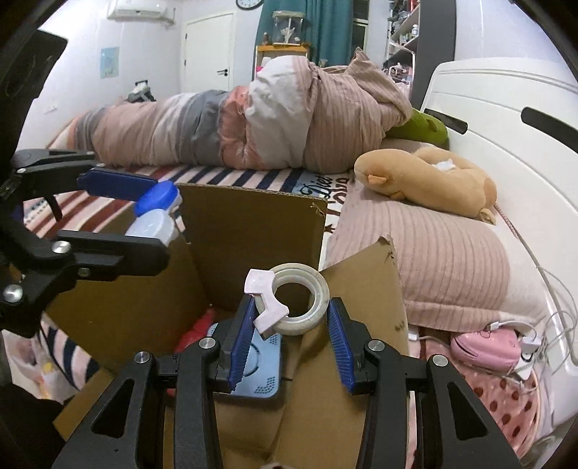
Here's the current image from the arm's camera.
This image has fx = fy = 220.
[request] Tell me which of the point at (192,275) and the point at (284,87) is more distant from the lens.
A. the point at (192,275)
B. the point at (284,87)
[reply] B
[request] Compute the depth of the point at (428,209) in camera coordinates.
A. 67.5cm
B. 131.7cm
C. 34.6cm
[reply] C
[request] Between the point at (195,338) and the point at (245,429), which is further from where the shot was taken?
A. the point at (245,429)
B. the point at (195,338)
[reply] B
